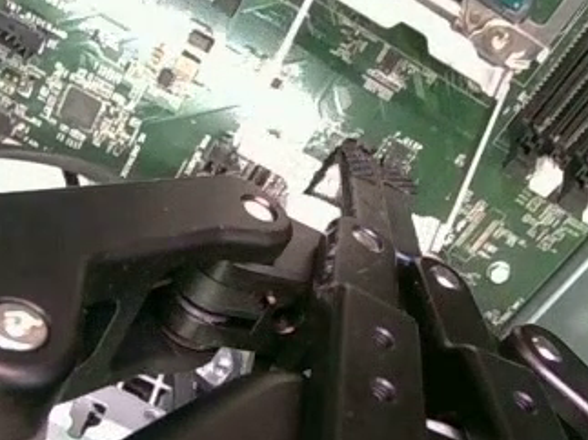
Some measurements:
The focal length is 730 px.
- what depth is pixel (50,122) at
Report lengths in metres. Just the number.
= 0.232
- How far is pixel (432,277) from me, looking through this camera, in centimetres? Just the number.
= 12.8
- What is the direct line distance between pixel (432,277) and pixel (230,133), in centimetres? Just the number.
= 11.6
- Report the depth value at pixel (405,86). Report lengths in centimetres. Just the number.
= 21.7
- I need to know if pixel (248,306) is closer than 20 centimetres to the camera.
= yes
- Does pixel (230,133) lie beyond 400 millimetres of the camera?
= no
